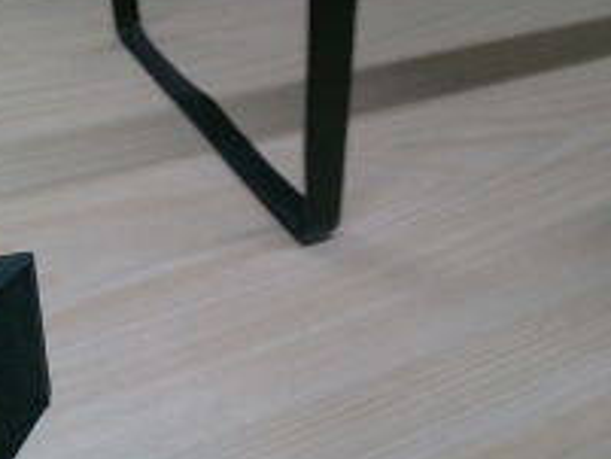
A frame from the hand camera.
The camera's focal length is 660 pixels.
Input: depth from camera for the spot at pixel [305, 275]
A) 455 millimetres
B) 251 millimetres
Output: B
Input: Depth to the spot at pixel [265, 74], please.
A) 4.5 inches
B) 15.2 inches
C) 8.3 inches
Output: B
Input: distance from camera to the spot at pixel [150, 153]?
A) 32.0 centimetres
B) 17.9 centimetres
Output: A
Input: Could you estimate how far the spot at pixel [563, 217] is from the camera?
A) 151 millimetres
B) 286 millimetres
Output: B
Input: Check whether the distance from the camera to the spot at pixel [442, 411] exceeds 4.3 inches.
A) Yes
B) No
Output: A
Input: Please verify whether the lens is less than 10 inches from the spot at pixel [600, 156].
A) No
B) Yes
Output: A
